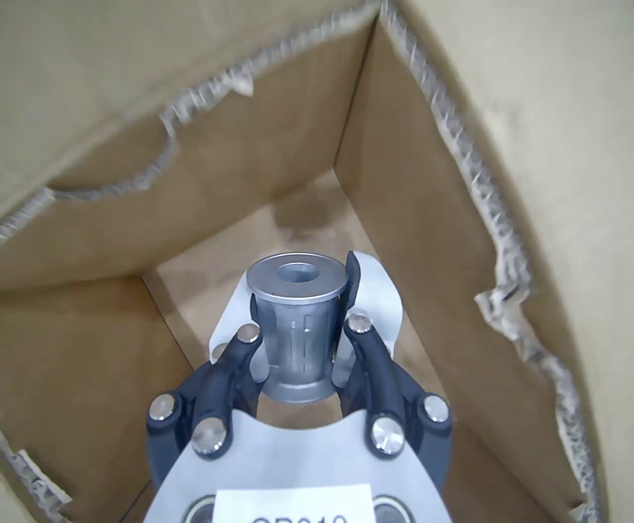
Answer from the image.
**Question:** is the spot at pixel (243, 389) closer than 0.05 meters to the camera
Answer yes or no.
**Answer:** no

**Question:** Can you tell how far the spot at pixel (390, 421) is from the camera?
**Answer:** 0.066 meters

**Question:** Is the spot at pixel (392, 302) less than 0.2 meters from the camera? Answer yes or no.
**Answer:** yes

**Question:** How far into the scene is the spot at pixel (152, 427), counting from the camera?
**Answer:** 0.069 meters

